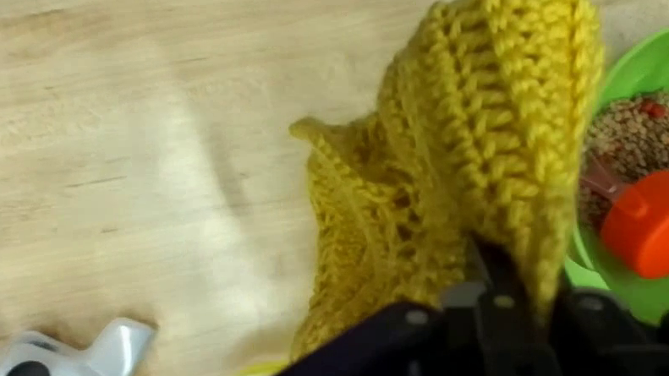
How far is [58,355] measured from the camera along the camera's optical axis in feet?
1.194

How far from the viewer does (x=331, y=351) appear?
109mm

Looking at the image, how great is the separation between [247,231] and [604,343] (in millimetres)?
308

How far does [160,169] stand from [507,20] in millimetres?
286

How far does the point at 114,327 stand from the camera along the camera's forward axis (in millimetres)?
381

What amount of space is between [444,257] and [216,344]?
0.880ft

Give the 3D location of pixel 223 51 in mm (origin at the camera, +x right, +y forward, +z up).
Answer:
(-67, 395, 84)

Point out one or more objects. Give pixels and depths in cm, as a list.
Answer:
- orange-red scoop (660, 222): 32.9 cm

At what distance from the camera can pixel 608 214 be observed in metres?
0.355

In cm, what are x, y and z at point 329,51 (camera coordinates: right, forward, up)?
(-0.2, 39.6, 8.5)

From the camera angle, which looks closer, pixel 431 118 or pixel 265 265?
pixel 431 118

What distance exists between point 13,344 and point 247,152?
18.0cm

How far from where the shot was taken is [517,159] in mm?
145

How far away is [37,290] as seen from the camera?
393 millimetres

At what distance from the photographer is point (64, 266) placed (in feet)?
1.290

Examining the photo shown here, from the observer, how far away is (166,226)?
1.296ft

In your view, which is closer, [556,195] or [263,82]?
[556,195]

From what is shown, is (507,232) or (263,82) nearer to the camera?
(507,232)
